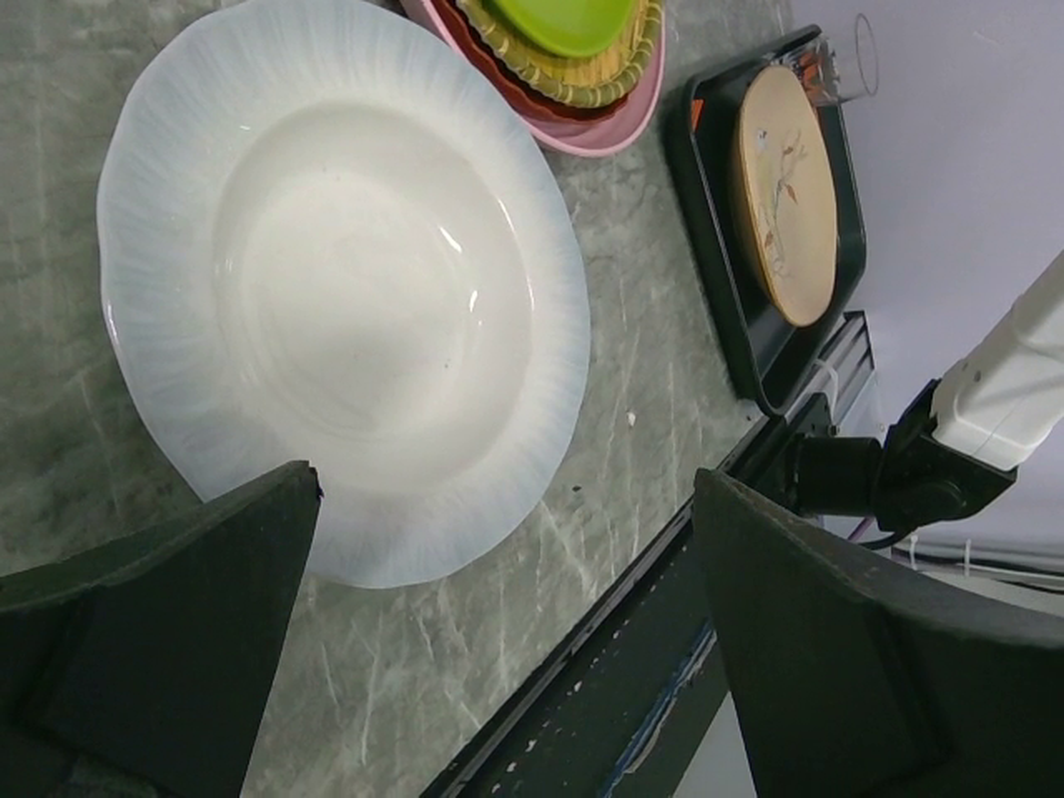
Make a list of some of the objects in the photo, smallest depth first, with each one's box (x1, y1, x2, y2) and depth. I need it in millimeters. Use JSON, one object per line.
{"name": "white plate", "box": [98, 0, 590, 587], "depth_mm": 220}
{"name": "red bowl", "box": [424, 0, 627, 123], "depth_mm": 270}
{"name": "pink bowl", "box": [401, 0, 665, 158], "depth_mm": 316}
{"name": "yellow woven basket", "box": [454, 0, 663, 108], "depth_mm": 320}
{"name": "black tray", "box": [665, 27, 866, 416], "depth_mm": 515}
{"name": "clear drinking glass", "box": [776, 13, 879, 105], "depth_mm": 533}
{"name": "beige oval plate", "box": [733, 66, 838, 326], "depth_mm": 537}

